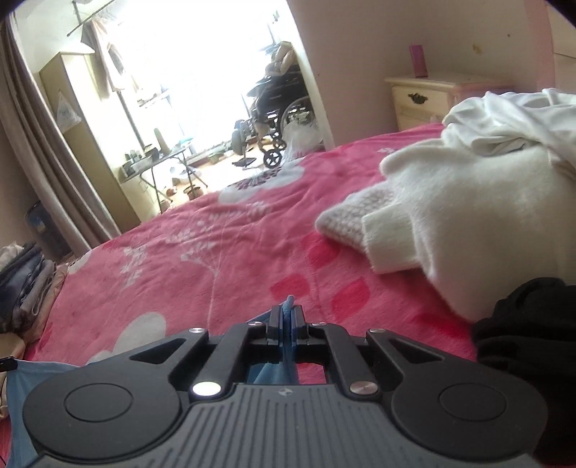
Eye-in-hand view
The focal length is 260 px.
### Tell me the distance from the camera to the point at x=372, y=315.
~23.9 centimeters

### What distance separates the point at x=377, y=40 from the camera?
~106.8 centimeters

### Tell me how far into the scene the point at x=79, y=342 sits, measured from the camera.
~33.2 centimeters

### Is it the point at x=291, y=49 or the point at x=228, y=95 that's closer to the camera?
the point at x=291, y=49

